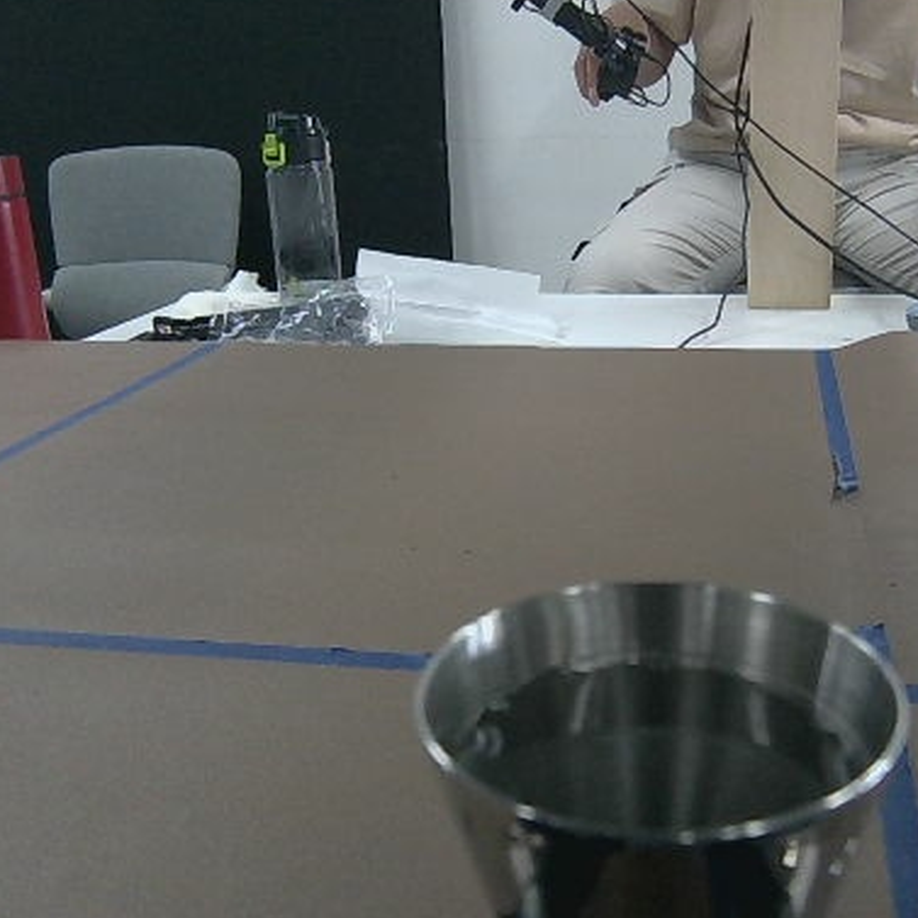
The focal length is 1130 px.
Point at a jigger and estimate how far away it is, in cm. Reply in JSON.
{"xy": [665, 758], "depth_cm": 13.2}
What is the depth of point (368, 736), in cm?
31.5
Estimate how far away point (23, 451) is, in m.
0.562
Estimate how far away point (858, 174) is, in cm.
163.8
